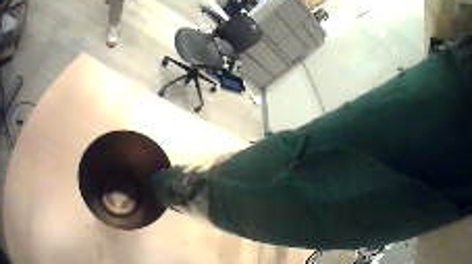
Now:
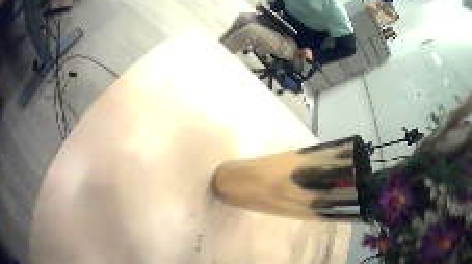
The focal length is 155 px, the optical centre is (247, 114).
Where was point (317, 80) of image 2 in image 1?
[259, 74]
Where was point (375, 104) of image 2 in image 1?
[319, 87]
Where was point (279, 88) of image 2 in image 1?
[221, 92]
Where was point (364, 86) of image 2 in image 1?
[306, 71]
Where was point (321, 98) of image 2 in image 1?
[268, 93]
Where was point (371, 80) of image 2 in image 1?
[312, 63]
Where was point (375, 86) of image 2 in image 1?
[317, 68]
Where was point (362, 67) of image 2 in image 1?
[301, 53]
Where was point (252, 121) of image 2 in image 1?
hidden
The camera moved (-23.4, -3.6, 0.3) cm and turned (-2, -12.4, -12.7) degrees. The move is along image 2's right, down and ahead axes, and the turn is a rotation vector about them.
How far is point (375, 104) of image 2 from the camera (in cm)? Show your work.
Same point in image 1: (319, 87)
Lens distortion: too large to triangulate
Estimated depth: about 154.6 cm
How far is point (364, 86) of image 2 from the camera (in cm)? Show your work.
Same point in image 1: (306, 71)
Lens distortion: too large to triangulate
Estimated depth: about 182.7 cm
